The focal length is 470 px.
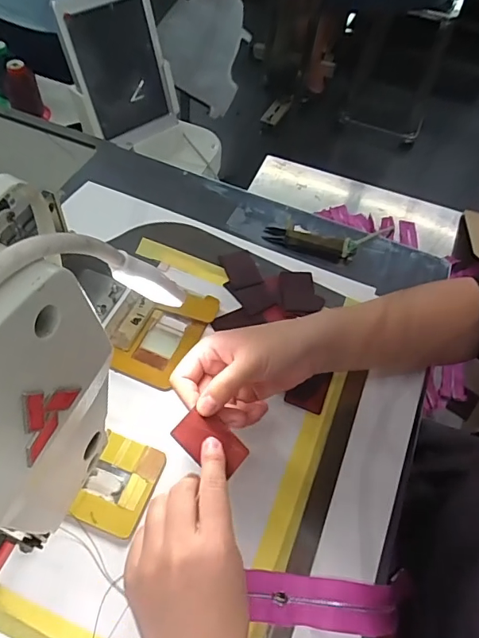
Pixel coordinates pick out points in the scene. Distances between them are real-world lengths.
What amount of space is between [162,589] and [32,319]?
0.560 ft

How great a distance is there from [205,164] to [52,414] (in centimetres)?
69.0

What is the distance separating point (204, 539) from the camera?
0.853 ft

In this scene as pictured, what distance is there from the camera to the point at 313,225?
55.5cm

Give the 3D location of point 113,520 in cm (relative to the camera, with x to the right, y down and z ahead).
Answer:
(-9.6, 15.3, 35.8)

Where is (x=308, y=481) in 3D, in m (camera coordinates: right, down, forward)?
(0.057, 0.135, 0.394)

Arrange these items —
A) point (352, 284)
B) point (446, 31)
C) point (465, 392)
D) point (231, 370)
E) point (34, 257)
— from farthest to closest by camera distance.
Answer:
point (446, 31), point (465, 392), point (352, 284), point (231, 370), point (34, 257)

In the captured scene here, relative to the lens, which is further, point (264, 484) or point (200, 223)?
point (200, 223)

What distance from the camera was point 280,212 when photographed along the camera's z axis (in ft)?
1.874

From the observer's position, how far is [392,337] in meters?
0.401

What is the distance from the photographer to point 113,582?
339mm

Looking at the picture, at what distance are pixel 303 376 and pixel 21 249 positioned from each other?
259 mm

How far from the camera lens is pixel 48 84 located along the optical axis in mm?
882

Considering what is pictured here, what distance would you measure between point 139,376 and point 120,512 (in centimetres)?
11.9

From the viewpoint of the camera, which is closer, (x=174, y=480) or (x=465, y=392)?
(x=174, y=480)

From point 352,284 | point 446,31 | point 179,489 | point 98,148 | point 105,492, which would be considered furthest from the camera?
point 446,31

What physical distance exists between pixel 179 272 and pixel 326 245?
17.0 cm

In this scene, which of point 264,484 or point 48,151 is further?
point 48,151

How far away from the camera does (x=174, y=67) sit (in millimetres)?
1203

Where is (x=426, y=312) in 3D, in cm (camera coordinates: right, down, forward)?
(16.0, -0.6, 41.0)

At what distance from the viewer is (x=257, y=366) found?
1.117 ft

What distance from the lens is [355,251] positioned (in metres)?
0.530

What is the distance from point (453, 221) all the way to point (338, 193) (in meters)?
0.245
